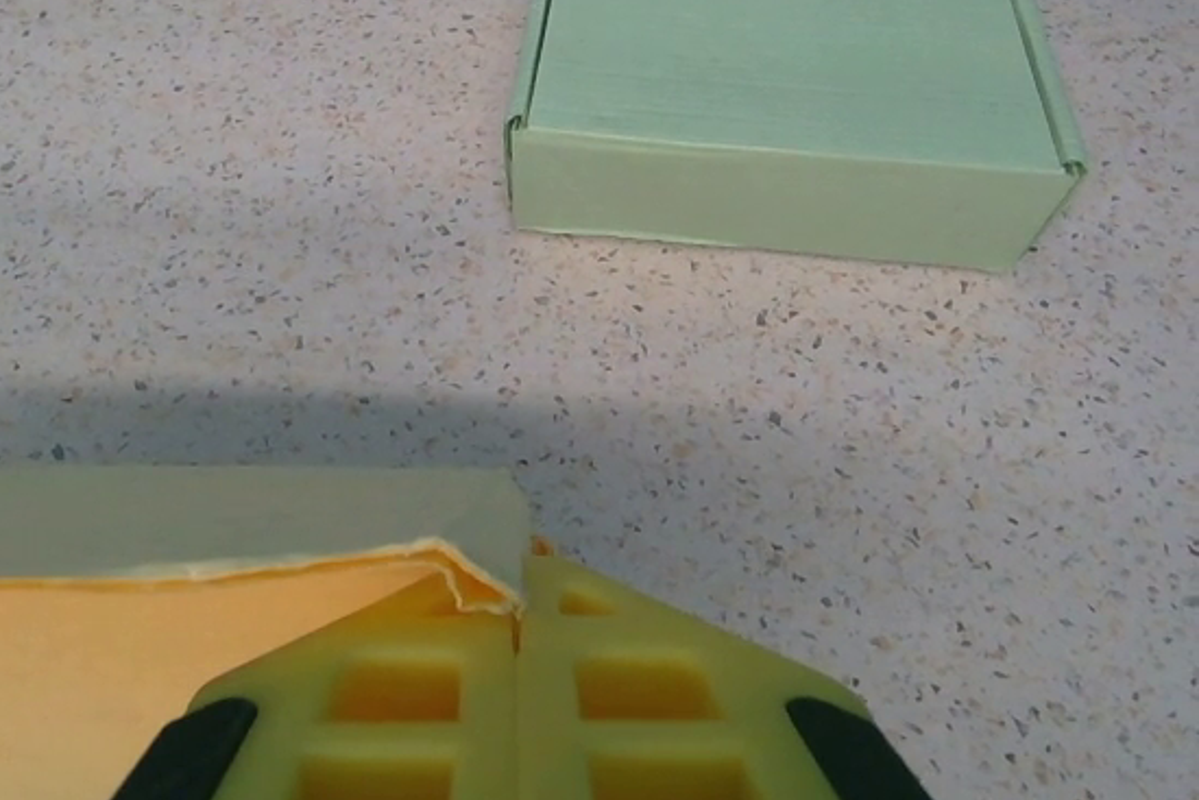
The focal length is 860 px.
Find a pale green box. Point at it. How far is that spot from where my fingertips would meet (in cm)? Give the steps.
Where the fingertips would meet: at (517, 609), depth ≈ 9.3 cm
Pale green box: at (842, 97), depth ≈ 23.4 cm
Forward = object depth − fingertip depth = 23.4 − 9.3 = 14.1 cm
Right of the fingertips ≈ 9.2 cm
Down from the fingertips ≈ -8.8 cm
Straight-line distance = √(forward² + right² + down²) = √(14.1² + 9.2² + (-8.8)²) = 19.0 cm
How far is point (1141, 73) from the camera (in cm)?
29.6
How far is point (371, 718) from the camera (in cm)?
7.3
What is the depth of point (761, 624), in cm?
19.4
